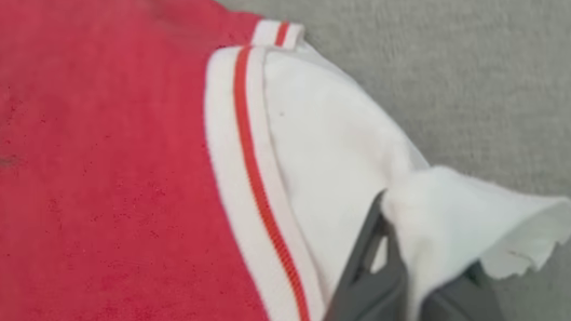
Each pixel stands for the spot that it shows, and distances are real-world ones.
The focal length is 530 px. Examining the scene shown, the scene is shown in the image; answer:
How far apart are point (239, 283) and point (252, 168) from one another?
0.037m

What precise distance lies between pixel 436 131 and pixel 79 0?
0.144 metres

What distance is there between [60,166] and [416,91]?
12.5 centimetres

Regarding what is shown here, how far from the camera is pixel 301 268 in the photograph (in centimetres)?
16.2

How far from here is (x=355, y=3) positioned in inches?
8.26

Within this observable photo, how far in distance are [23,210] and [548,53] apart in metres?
0.194

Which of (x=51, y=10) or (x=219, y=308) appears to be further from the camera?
(x=51, y=10)

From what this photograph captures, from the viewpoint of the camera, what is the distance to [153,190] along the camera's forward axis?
187 millimetres

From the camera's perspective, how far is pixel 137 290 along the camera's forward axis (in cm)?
17.8

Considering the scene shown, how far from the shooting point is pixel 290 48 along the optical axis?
0.651 ft

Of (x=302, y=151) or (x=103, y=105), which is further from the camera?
(x=103, y=105)

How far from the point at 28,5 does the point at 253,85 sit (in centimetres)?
10.0

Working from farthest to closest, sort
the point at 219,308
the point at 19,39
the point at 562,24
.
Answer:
1. the point at 19,39
2. the point at 562,24
3. the point at 219,308

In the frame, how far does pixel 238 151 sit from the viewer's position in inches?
7.06

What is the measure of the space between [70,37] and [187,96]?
0.177ft

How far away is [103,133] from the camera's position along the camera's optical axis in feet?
0.647

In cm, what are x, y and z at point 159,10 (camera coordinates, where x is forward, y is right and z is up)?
(21.8, -4.7, 5.8)

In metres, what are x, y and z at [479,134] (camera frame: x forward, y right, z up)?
(0.182, 0.070, 0.010)

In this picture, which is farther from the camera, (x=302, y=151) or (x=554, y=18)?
(x=554, y=18)

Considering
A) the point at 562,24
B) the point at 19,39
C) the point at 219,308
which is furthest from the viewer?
the point at 19,39

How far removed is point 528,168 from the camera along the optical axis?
17.5 centimetres

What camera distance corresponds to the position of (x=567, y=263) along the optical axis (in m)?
0.163

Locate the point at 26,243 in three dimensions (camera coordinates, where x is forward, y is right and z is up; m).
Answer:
(0.191, -0.083, -0.027)
